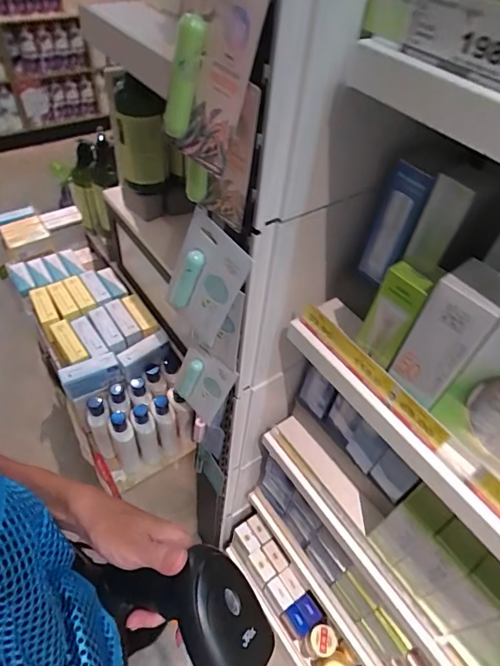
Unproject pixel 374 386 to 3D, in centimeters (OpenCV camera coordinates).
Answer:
(13.6, 5.8, 46.3)

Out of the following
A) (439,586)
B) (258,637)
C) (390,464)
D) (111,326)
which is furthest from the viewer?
(111,326)

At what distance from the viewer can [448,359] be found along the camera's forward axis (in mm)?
376

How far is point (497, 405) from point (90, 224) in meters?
0.935

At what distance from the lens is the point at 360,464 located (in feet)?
2.252

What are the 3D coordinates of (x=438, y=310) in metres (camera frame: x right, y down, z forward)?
(0.160, -0.019, 0.361)

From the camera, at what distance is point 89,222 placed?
1010mm

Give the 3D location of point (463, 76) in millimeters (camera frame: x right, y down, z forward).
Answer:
(136, -163, 270)

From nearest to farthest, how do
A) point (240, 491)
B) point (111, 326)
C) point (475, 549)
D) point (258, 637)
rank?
1. point (258, 637)
2. point (475, 549)
3. point (111, 326)
4. point (240, 491)

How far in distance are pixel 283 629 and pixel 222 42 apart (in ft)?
4.053

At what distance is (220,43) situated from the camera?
0.285 meters

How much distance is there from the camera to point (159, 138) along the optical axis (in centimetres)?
65.1

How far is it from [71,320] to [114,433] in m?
0.246

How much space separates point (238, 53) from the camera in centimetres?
27.9

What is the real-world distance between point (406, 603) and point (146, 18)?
82.8 cm

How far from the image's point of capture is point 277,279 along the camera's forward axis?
0.567m

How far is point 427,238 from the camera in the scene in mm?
426

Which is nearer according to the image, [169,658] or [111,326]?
[111,326]

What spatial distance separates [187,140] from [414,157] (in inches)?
9.64

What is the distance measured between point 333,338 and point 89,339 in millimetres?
519

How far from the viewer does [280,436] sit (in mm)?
750

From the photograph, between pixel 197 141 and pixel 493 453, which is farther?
pixel 493 453

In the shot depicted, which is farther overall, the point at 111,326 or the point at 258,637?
the point at 111,326
